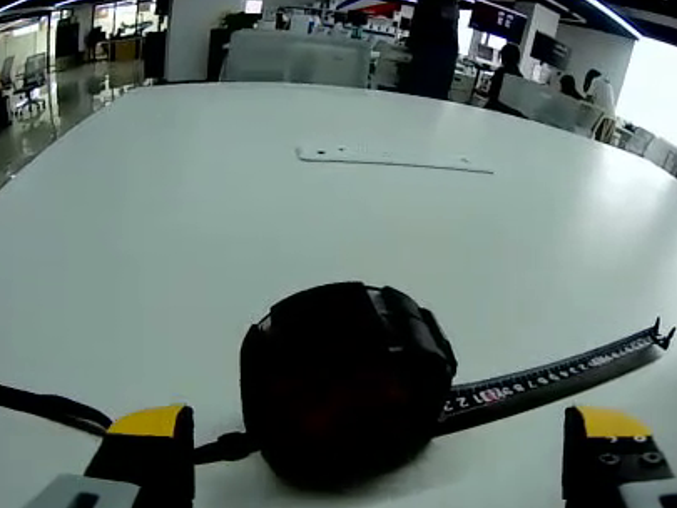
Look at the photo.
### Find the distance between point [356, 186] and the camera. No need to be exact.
about 0.4 metres

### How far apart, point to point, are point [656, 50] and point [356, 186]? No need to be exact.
about 6.8 metres

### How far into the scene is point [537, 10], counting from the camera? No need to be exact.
about 4.7 metres

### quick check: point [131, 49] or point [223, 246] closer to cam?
point [223, 246]

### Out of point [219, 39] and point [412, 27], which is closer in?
point [412, 27]

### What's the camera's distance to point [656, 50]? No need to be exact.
about 3.3 metres

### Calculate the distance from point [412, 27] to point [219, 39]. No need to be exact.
about 2.7 metres

